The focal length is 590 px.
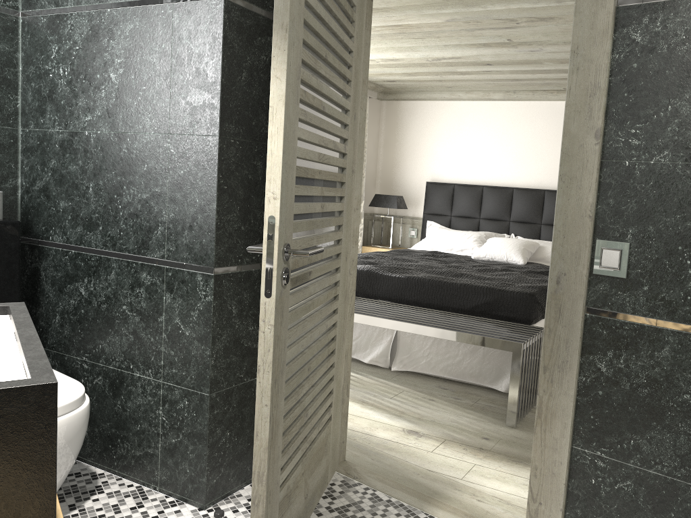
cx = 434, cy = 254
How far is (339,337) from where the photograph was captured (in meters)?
2.86

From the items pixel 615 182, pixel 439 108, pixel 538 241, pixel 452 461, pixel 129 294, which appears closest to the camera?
pixel 615 182

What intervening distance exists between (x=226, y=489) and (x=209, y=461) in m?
0.21

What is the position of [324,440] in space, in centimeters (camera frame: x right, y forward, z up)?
(-51, 275, -87)

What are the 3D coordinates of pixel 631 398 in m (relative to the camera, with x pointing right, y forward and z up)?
(0.72, 2.14, -0.52)

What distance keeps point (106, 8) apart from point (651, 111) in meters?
2.40

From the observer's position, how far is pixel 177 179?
2.54 meters

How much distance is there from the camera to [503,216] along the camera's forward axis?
24.0ft

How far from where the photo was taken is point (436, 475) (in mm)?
3082

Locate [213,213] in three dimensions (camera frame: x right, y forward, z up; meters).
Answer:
(-0.92, 2.46, 0.17)

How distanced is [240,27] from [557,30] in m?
2.85

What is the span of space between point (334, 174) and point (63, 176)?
1.41m

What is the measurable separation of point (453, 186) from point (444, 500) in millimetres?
5215

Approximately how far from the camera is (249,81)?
255 cm

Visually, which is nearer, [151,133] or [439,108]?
[151,133]

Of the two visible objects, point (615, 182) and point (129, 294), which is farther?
point (129, 294)

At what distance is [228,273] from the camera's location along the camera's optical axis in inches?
101

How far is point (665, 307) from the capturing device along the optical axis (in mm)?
2064

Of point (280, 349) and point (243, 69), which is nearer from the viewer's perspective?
point (280, 349)

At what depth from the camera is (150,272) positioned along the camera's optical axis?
8.68 ft

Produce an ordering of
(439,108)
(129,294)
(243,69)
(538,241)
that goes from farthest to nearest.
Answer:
(439,108), (538,241), (129,294), (243,69)

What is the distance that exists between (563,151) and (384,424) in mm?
2218

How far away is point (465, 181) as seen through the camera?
765cm
